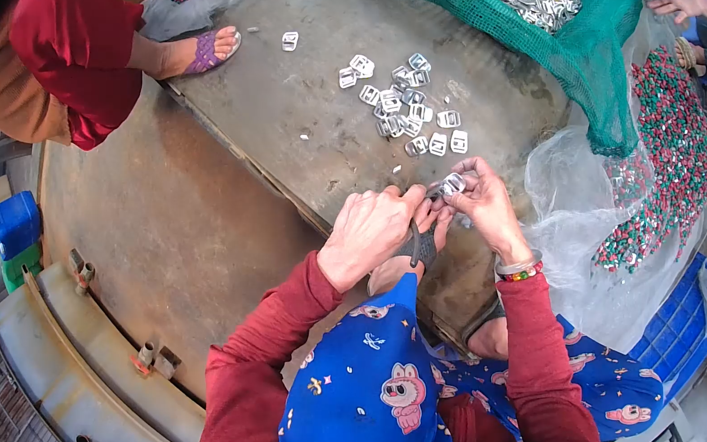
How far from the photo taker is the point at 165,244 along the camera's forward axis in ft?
2.425

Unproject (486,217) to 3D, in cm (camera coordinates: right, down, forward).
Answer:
(14.9, -0.6, 28.5)

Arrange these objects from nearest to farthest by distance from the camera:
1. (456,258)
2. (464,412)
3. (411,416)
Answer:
1. (411,416)
2. (464,412)
3. (456,258)

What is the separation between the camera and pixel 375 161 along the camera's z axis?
464mm

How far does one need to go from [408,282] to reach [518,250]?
13.3 cm

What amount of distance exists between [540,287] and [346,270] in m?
0.226

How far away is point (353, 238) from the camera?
0.933ft

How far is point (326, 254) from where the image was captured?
0.284m

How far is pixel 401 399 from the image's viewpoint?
153 mm

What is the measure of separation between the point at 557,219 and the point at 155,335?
1.436 meters

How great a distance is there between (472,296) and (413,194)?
33.9cm

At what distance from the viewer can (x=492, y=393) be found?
0.343m

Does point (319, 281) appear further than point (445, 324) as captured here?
No

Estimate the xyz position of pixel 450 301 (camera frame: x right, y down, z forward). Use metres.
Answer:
(0.200, 0.165, 0.525)

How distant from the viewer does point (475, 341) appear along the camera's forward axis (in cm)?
49.7

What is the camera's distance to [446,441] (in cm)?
14.4

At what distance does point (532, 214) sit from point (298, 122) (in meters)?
0.460

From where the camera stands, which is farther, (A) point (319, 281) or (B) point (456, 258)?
(B) point (456, 258)

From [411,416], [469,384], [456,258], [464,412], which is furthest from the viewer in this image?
[456,258]

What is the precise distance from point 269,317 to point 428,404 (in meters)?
0.188

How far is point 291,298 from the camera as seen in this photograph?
11.03 inches

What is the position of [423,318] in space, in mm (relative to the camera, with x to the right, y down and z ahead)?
(152, 209, 558)
